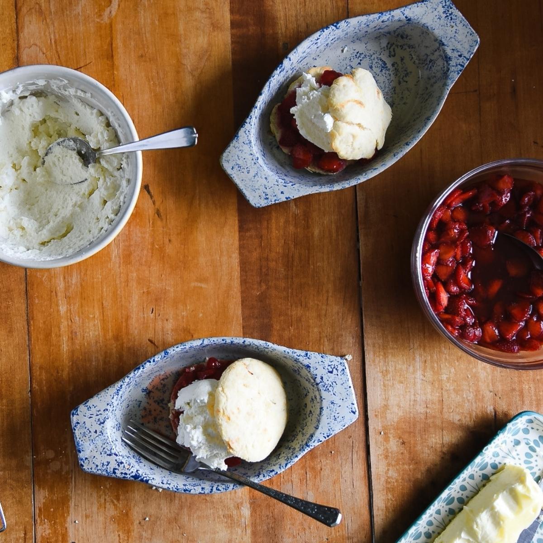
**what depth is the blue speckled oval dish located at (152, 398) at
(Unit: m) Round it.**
0.72

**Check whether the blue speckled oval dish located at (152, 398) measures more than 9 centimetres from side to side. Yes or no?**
Yes.

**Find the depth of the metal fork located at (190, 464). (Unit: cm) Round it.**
70

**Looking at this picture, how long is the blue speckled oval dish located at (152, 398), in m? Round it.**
0.22

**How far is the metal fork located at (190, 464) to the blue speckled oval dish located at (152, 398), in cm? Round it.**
6

